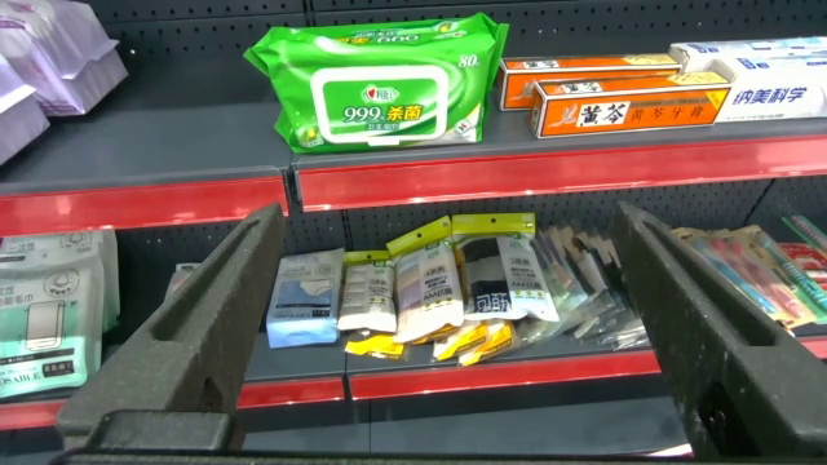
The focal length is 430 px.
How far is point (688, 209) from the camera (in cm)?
89.1
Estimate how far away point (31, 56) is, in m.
0.418
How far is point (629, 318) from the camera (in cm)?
70.4
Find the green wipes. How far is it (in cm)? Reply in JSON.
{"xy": [376, 84], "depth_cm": 35.0}
